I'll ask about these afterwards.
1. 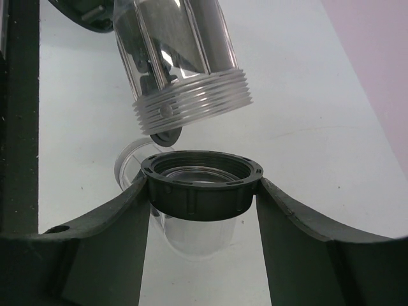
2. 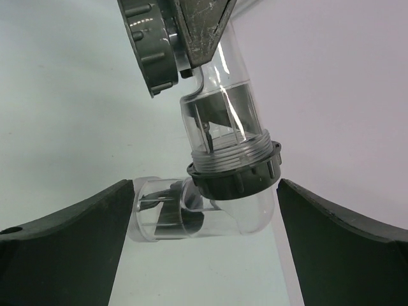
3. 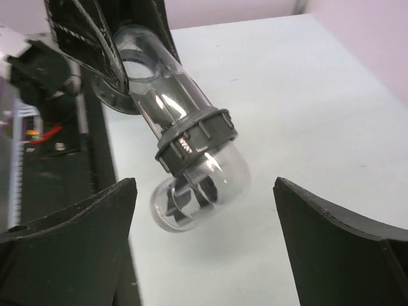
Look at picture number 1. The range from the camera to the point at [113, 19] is 10.9 centimetres.
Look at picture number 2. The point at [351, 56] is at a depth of 64.7 centimetres.
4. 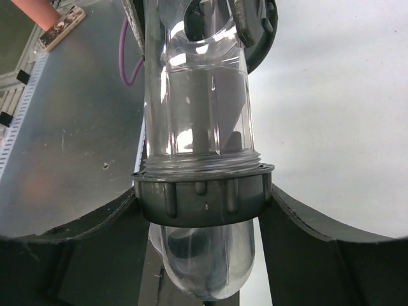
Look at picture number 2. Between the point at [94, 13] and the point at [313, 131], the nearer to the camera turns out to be the point at [94, 13].
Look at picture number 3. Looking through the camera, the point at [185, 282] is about 36.5 centimetres away.
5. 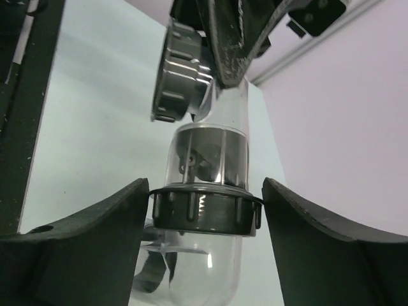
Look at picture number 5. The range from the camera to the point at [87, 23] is 50.0 centimetres.
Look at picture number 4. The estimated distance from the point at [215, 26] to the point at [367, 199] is 25.6 centimetres.
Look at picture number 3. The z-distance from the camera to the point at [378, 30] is 63.7 centimetres.
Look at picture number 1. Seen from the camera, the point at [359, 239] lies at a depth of 6.0 centimetres.
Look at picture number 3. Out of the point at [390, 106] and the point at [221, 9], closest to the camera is the point at [390, 106].
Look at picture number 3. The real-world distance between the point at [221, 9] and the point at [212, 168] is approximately 74.0 centimetres.
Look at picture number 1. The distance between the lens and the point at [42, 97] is 31.3 centimetres.
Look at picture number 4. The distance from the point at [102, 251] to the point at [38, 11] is 81.4 centimetres.
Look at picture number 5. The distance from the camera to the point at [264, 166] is 75.9 centimetres.
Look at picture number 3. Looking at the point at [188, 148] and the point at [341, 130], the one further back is the point at [341, 130].
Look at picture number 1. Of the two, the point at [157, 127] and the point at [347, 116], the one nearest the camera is the point at [157, 127].
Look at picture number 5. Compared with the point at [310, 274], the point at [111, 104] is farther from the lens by 37.8 centimetres.
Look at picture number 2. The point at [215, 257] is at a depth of 52.9 centimetres.
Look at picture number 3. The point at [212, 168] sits 17.9 centimetres from the camera.
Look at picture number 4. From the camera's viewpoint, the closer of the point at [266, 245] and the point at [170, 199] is the point at [170, 199].
